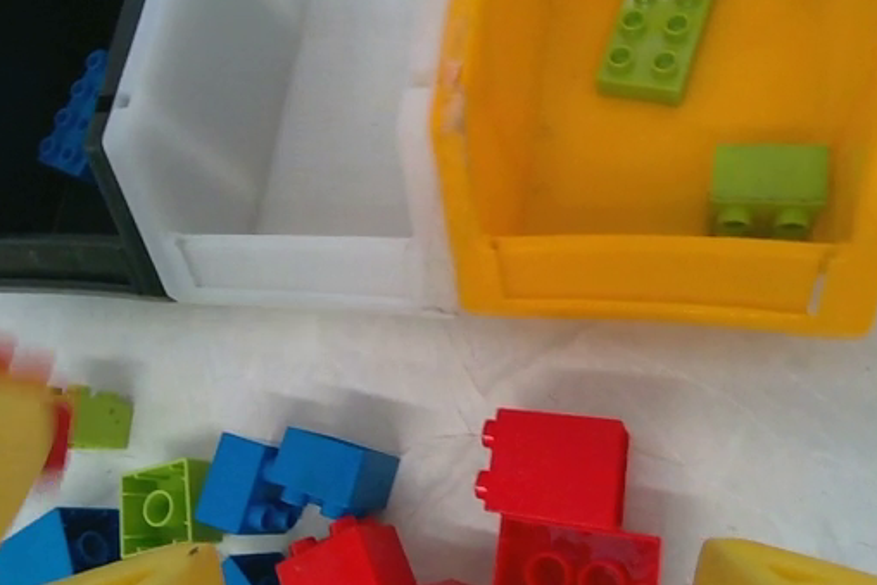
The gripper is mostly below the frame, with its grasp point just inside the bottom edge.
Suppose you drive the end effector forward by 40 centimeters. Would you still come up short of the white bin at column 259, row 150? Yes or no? no
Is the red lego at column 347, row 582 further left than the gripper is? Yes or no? yes
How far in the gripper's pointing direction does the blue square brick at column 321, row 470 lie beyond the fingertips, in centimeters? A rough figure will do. 11 centimeters
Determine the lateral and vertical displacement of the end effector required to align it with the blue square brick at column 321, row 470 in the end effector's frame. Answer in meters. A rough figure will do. left 0.04 meters and down 0.07 meters
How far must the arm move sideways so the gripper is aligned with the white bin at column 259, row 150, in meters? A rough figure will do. left 0.08 meters
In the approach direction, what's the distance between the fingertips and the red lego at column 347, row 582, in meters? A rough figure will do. 0.08 meters
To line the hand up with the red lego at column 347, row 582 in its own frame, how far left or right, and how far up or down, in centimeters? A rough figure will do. left 3 centimeters and down 9 centimeters
